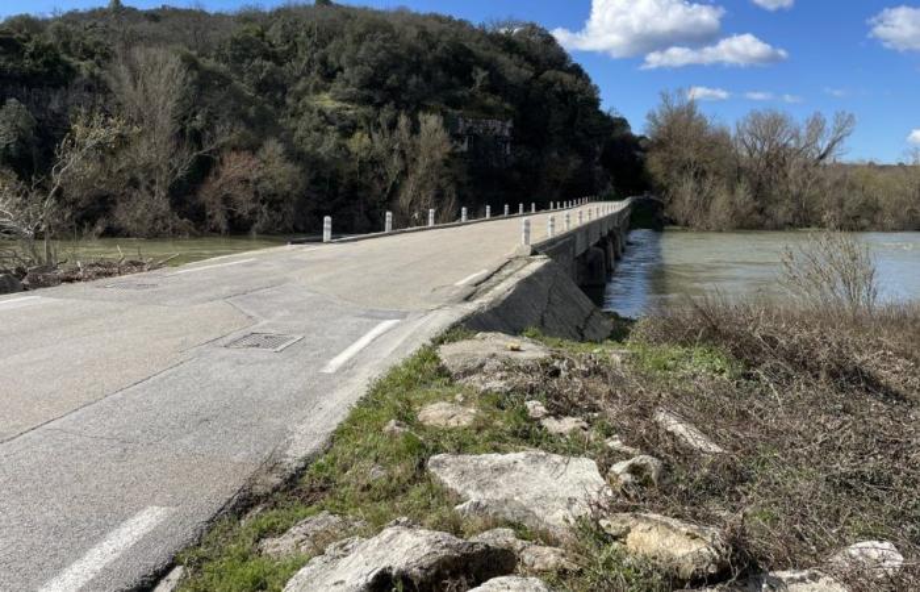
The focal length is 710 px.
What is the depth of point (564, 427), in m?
5.29
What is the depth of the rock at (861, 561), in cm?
320.9
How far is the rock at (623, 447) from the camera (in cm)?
478.1
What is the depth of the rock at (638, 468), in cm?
410.9
